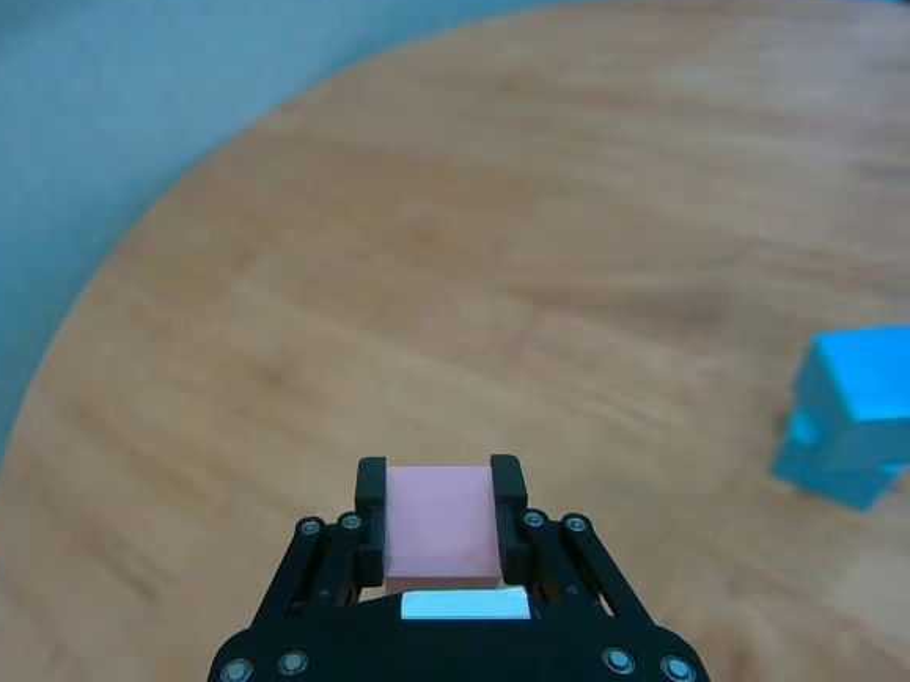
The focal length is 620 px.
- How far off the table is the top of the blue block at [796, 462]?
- It reaches 32 mm.
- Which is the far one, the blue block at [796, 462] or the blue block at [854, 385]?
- That would be the blue block at [796, 462].
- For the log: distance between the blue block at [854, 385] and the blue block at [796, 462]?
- My estimate is 44 mm.
